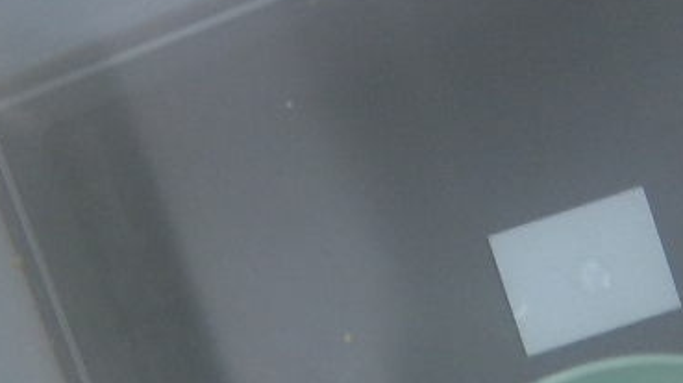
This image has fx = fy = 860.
Is the small white label too wide for gripper fingers that max out at 8 centimetres? True or false? -> false
Say right or left: which way should the small white label move to be centred horizontally in this photo? -> left
